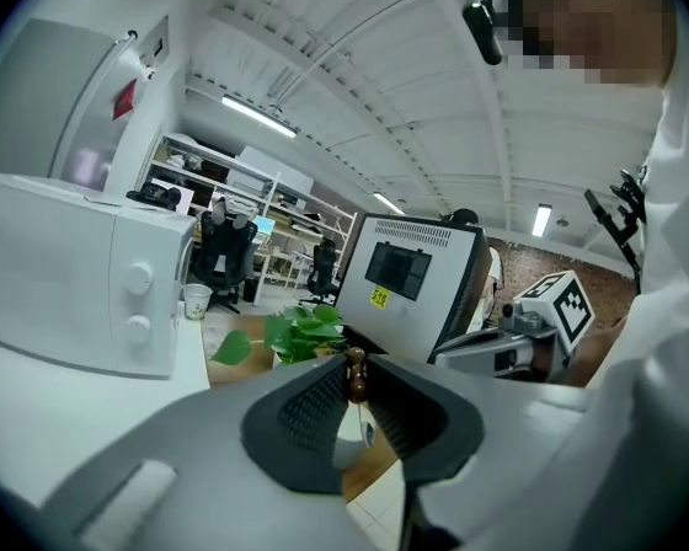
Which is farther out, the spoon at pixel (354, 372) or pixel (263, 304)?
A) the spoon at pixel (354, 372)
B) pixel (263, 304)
B
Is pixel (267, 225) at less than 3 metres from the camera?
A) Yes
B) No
A
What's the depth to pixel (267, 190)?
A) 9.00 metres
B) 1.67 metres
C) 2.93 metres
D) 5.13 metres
C
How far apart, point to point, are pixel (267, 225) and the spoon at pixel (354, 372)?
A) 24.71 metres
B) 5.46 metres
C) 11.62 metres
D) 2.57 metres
D
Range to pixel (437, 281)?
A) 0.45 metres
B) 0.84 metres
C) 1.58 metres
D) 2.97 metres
A
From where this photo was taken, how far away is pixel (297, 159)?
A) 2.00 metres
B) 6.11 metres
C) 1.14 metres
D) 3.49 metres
D
